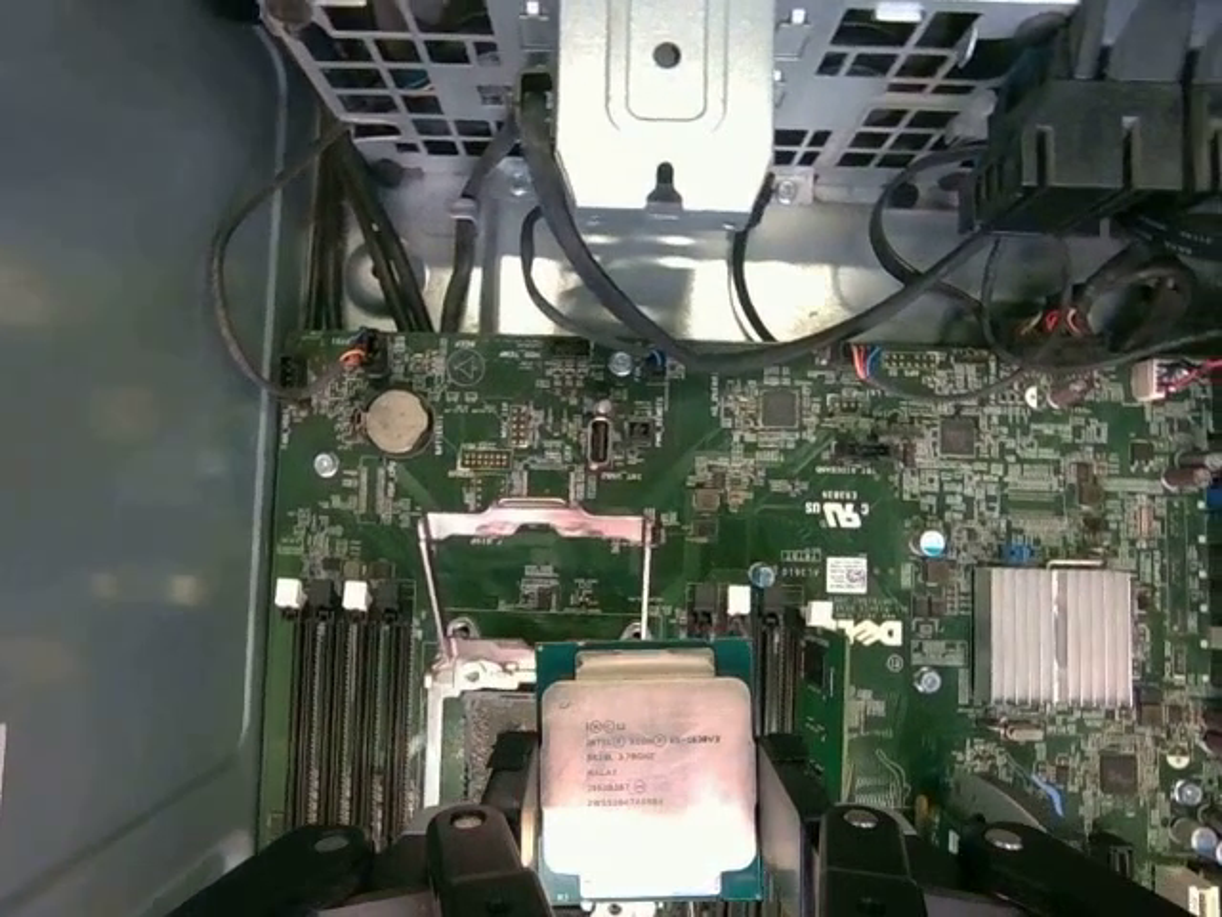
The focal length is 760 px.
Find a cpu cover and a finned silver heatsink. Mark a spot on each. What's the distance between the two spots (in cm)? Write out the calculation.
Cpu cover: pixel (535, 520), depth ≈ 24.2 cm
Finned silver heatsink: pixel (1051, 635), depth ≈ 23.0 cm
Gap in the image plane ≈ 16.3 cm
Depth gap = 24.2 − 23.0 = 1.2 cm
Distance = √(gap in the image plane² + depth gap²) = √(16.3² + 1.2²) = 16.3 cm
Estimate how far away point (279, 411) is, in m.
0.247
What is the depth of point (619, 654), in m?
0.161
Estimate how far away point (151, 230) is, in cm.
18.0
